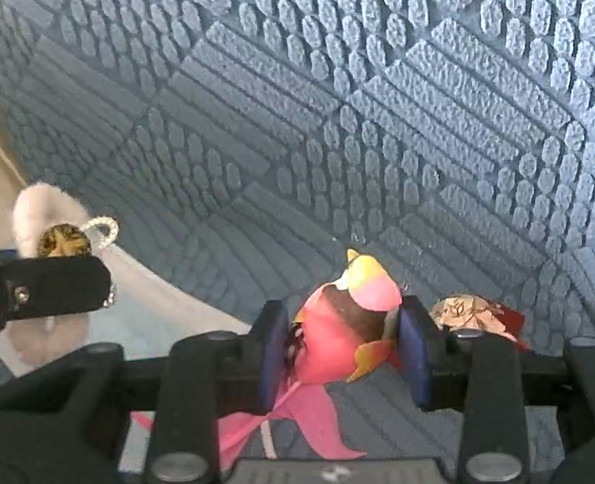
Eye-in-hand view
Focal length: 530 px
Where in the image can you see a pink toy?
[340, 333]

